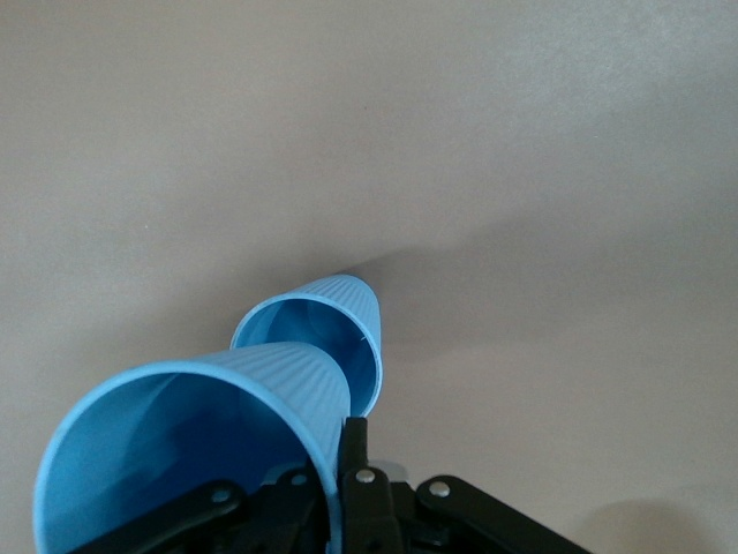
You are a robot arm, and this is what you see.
Quick check: how far is the spot at pixel <367, 312> from the spot at pixel <272, 22>? Give it in millimetres.

199 millimetres

Which one is deeper in the image, the spot at pixel <700, 212> or the spot at pixel <61, 225>?

The spot at pixel <61, 225>

Point to the standing cup, then give the depth in millimetres. Answer "absent" if you can't see it.

<317, 335>, 321 millimetres

What is the distance between the camera and the held cup at <185, 450>? Give it in millimetres. Answer "absent" if you can't see it.

170 millimetres

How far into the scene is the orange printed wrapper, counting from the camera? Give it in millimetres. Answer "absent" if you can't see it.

absent

